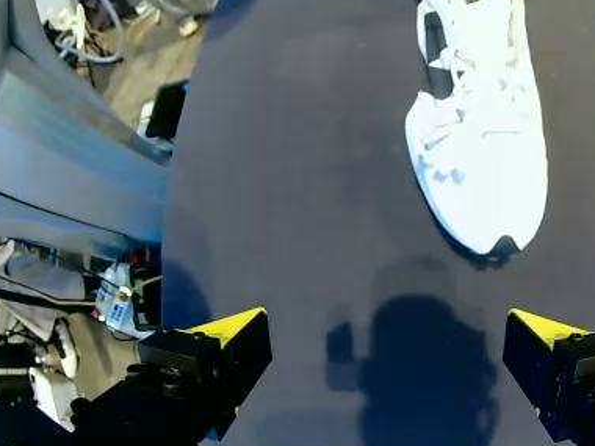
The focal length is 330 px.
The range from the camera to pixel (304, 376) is 10.6 inches.
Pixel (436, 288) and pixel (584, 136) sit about 8.1 inches from each other.
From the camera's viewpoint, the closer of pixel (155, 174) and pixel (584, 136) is pixel (584, 136).
